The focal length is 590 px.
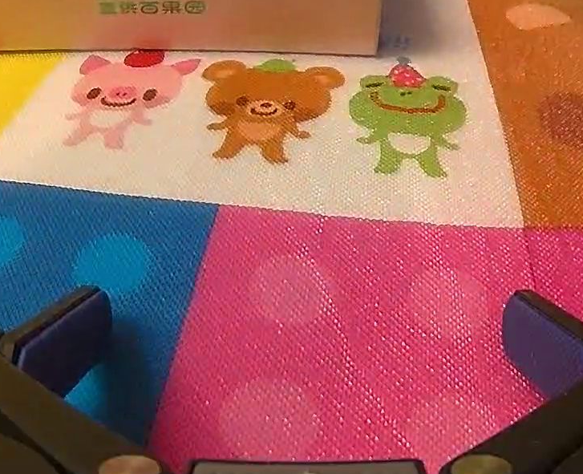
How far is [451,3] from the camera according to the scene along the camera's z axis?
0.907 feet

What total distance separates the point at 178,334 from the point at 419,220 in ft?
0.259

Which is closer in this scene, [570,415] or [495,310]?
[570,415]

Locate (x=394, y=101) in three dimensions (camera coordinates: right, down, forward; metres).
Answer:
(0.040, -0.051, 0.223)

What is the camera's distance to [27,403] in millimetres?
71

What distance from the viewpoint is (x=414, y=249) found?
0.561ft

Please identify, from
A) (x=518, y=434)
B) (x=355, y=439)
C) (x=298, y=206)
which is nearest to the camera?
(x=518, y=434)

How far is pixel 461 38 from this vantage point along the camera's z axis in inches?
10.01

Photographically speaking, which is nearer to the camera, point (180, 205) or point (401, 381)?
point (401, 381)

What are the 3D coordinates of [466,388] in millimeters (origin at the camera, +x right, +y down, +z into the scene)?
(42, 38, 139)

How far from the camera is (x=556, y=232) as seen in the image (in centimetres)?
17.1

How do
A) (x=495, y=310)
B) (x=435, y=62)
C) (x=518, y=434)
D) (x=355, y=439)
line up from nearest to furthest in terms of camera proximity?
(x=518, y=434) < (x=355, y=439) < (x=495, y=310) < (x=435, y=62)

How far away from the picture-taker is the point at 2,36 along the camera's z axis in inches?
9.78

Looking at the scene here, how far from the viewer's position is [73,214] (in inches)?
7.15

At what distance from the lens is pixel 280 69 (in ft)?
0.785

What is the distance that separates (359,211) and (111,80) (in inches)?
4.89

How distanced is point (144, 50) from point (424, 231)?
155 mm

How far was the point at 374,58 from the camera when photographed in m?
0.245

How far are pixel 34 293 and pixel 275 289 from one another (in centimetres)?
6.8

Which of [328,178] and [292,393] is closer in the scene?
[292,393]

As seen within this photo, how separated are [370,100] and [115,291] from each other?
12.1 cm

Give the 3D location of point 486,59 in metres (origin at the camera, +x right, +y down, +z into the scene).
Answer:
(0.084, -0.075, 0.241)
